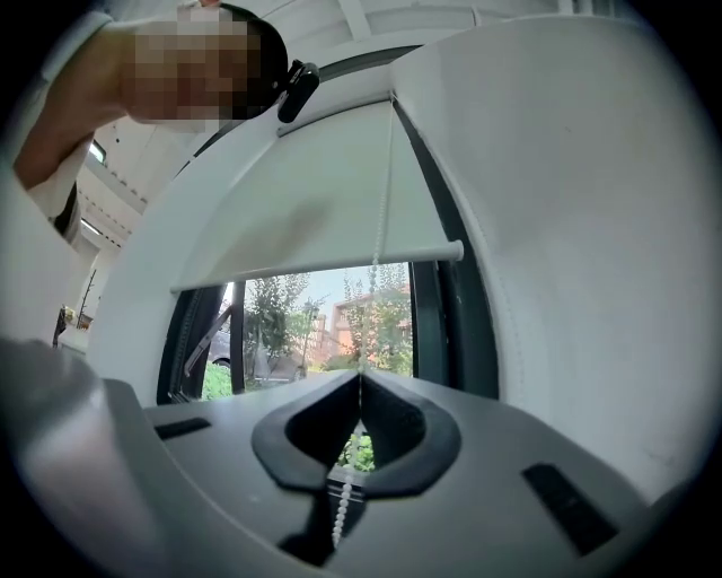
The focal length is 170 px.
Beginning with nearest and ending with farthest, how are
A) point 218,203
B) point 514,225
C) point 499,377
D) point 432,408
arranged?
1. point 432,408
2. point 514,225
3. point 499,377
4. point 218,203

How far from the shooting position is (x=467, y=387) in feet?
0.47

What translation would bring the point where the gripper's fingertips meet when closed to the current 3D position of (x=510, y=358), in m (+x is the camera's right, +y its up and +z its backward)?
(0.141, -0.013, -0.011)

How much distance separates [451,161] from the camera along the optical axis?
21.3 centimetres

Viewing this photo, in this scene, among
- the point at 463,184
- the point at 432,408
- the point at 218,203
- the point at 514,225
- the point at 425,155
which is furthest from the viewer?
the point at 218,203

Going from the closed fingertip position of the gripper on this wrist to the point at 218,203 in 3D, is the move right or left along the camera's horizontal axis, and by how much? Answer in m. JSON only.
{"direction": "left", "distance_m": 0.563}

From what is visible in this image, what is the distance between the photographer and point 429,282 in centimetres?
23.5

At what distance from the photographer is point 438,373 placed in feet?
0.60

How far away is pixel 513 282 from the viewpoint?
0.378 ft

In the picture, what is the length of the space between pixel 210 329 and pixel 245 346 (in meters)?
0.14

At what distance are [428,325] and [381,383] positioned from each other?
0.15 m

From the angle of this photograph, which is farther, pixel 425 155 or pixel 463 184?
pixel 425 155

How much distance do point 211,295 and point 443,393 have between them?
712 mm

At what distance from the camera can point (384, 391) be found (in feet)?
0.25

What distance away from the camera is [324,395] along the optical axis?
0.07 metres

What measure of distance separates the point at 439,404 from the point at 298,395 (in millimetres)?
62

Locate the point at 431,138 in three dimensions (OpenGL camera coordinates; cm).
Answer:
(15.1, 31.4, -28.2)

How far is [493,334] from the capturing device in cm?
15.1

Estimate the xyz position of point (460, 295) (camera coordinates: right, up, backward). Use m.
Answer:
(0.116, -0.011, -0.182)

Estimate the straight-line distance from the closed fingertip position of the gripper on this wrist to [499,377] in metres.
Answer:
0.15

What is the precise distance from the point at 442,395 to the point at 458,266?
0.17m

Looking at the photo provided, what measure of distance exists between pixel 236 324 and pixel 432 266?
0.69 m

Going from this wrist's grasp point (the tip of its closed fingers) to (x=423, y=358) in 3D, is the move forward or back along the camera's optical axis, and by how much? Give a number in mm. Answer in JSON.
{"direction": "forward", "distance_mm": 89}

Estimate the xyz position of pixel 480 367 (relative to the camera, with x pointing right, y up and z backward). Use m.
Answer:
(0.121, -0.084, -0.143)

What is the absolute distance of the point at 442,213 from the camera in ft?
0.78

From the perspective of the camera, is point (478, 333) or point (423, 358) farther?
point (423, 358)

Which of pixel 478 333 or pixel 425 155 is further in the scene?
pixel 425 155
